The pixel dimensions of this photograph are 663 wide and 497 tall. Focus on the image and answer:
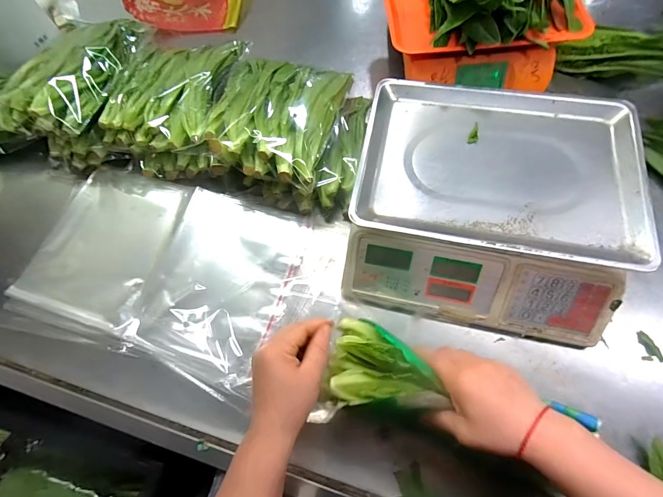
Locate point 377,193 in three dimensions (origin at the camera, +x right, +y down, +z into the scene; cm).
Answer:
(5.8, -6.9, 43.0)

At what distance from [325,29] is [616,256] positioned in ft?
2.183

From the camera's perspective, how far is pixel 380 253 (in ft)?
1.460

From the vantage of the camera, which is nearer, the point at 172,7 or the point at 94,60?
the point at 94,60

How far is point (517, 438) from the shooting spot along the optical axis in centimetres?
29.9

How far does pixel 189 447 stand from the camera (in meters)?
0.399

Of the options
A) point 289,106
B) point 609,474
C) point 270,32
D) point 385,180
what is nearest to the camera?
point 609,474

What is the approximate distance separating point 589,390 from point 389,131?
424mm

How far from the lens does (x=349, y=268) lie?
1.516ft

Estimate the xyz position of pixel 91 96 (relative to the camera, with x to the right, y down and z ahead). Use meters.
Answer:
(-0.363, -0.230, 0.517)

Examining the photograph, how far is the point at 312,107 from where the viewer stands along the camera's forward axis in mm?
498

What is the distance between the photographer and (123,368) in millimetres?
464

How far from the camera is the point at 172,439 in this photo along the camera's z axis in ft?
1.330

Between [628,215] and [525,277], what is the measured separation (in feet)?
0.435

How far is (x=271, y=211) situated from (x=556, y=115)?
42.9cm

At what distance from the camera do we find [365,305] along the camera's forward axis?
1.566 feet

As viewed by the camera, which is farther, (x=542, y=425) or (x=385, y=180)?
(x=385, y=180)

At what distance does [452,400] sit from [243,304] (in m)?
0.294

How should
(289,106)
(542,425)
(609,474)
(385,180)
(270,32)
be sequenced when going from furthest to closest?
(270,32)
(289,106)
(385,180)
(542,425)
(609,474)

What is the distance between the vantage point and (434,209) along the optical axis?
0.426 metres

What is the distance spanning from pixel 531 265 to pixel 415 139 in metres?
0.219

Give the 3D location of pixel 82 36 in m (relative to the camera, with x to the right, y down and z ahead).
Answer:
(-0.401, -0.341, 0.550)
